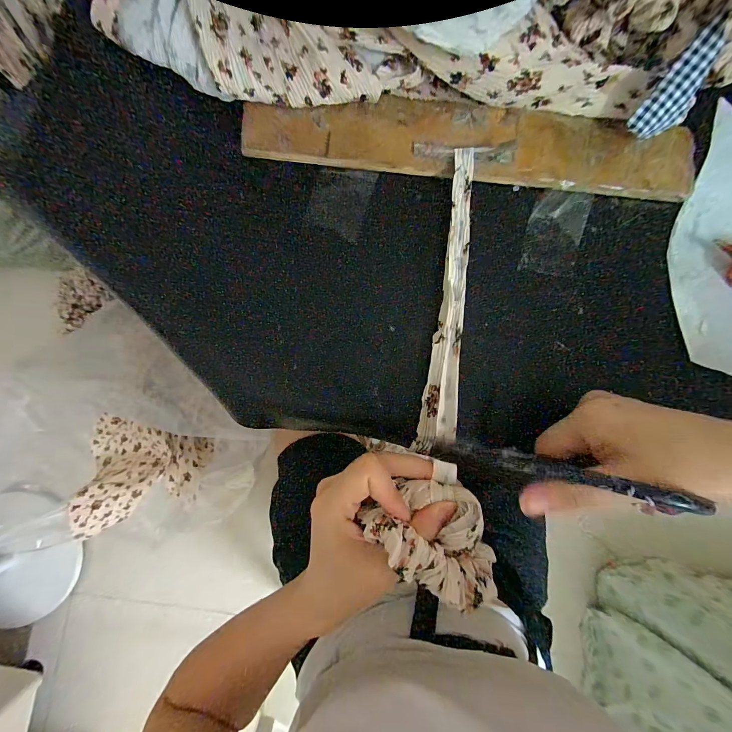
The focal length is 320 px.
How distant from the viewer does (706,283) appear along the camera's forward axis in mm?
274

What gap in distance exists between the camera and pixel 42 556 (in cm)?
87.6

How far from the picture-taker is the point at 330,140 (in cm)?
25.5

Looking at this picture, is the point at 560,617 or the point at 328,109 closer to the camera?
the point at 328,109

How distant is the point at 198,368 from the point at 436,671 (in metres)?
0.31

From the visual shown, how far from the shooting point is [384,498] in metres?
0.20

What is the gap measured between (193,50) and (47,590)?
4.291 ft

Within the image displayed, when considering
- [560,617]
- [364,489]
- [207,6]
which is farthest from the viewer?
[560,617]

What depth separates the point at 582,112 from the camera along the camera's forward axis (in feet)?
0.86

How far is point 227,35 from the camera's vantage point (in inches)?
8.95

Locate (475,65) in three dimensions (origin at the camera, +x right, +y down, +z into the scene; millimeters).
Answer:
(81, -222, 238)

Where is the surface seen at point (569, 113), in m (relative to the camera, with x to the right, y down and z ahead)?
(0.166, -0.206, 0.262)

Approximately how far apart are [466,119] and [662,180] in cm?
17.1

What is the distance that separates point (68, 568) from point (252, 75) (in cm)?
128.3

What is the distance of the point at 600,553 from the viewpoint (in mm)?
1089

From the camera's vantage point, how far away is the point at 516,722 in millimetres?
189

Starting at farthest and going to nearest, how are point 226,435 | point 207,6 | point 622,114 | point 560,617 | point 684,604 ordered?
point 560,617 → point 684,604 → point 226,435 → point 622,114 → point 207,6

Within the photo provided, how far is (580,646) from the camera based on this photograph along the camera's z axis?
1007 mm

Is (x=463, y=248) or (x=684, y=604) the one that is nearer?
(x=463, y=248)

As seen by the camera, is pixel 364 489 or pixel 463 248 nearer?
pixel 364 489

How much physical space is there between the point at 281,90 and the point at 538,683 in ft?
1.57

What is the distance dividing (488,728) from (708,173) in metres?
0.43

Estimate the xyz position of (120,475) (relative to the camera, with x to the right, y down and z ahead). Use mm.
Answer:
(-468, 210, 615)
